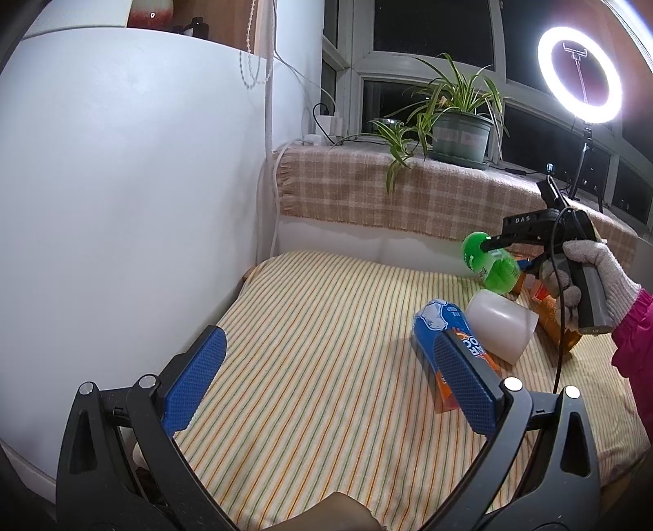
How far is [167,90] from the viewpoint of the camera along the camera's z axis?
0.649 feet

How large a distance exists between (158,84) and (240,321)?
0.321 meters

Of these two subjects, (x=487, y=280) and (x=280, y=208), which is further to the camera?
(x=280, y=208)

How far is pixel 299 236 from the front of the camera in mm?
523

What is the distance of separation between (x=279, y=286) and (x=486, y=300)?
30.3cm

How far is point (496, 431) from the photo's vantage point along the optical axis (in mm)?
45

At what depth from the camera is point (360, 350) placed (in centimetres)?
28.5

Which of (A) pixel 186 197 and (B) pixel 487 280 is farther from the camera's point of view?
(B) pixel 487 280

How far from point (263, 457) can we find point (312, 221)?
1.374ft

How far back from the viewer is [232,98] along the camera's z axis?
31.4cm

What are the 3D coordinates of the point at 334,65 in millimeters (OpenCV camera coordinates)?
(25, -773, 786)

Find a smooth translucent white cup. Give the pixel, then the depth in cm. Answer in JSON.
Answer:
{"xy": [500, 331], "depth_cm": 23.8}

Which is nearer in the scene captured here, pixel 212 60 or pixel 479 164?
pixel 212 60

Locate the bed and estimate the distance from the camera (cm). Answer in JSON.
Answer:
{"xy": [327, 347], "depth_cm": 28.8}

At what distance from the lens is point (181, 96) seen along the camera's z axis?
0.221 m

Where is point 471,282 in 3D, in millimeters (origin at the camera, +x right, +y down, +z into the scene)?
(270, 43, 416)

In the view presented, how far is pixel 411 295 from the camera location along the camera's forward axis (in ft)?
1.259

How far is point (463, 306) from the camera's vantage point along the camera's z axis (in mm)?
357

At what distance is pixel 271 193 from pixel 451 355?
456mm
